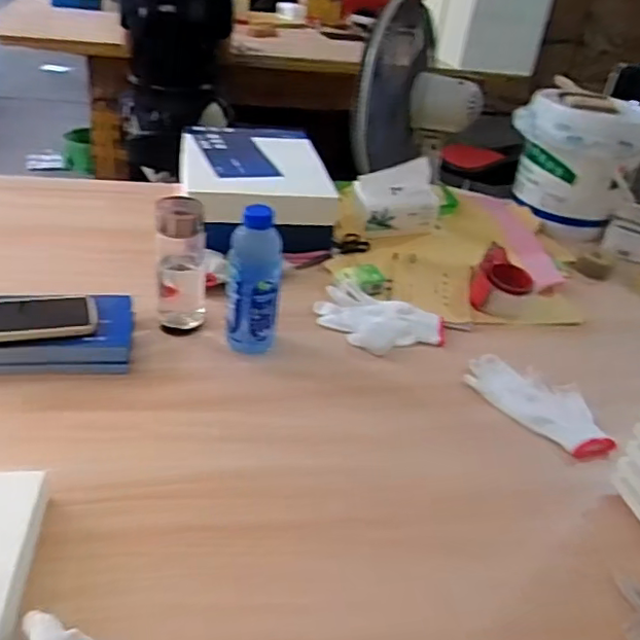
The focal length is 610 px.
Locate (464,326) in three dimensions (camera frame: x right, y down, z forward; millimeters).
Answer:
(227, 10, 962)

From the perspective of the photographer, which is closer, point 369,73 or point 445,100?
point 369,73

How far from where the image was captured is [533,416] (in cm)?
81.7

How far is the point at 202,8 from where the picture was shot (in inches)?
80.73

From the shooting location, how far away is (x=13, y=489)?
1.718 feet

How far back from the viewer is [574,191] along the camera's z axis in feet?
4.17

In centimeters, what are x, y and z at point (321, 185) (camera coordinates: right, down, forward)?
(0.3, -24.2, 109.4)

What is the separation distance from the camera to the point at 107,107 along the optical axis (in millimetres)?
2404

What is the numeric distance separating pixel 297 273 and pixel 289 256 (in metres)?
0.06

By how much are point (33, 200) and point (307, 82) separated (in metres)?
1.55

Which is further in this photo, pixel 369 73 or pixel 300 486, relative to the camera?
pixel 369 73

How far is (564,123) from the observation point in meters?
1.26

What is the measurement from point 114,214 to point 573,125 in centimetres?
93.0

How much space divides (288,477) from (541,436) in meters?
0.36

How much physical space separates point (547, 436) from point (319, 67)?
77.44 inches

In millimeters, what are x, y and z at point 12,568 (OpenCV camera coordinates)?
(-253, 205, 495)

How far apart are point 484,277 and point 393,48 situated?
66.1 cm

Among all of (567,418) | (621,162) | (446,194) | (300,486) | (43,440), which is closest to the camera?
(300,486)

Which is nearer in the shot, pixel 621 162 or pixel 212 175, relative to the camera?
pixel 212 175

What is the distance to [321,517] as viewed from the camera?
0.57 meters

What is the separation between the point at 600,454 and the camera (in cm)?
75.6

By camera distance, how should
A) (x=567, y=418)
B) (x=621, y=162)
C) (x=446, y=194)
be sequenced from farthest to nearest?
(x=446, y=194)
(x=621, y=162)
(x=567, y=418)

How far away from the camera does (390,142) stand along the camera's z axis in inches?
57.06
